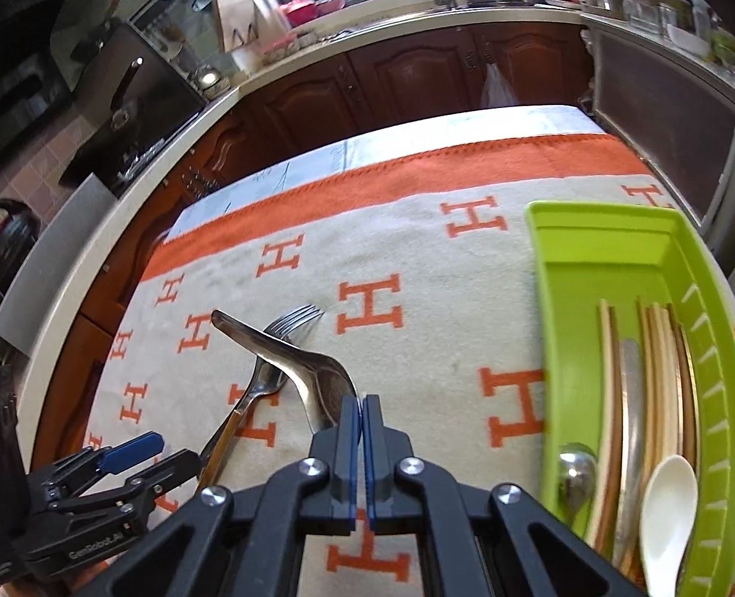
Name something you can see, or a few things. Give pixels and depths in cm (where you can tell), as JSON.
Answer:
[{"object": "metal soup spoon", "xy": [305, 363], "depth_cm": 15.7}, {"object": "green tray", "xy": [553, 327]}, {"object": "small metal spoon", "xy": [576, 473], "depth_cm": 10.6}, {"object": "white spoon", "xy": [666, 507]}]

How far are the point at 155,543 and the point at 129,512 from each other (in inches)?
3.84

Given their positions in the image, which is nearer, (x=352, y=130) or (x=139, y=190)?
(x=139, y=190)

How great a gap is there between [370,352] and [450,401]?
0.195 ft

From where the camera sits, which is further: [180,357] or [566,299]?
[180,357]

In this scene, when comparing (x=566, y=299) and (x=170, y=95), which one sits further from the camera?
(x=170, y=95)

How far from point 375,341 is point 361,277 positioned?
0.188 feet

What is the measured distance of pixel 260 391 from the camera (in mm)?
200

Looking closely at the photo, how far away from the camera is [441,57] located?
69.0 cm

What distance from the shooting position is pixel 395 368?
18.3 cm

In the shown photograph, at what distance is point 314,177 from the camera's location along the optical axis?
1.193 feet

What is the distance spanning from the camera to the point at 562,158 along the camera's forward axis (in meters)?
0.242

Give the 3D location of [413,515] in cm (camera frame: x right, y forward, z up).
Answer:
(1.2, 6.2, -5.2)

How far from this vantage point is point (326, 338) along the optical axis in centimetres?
21.3

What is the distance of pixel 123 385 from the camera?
0.895 ft

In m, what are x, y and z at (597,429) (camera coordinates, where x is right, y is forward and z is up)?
(0.119, 0.118, -0.064)

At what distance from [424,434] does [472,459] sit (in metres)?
0.030

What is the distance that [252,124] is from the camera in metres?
0.863
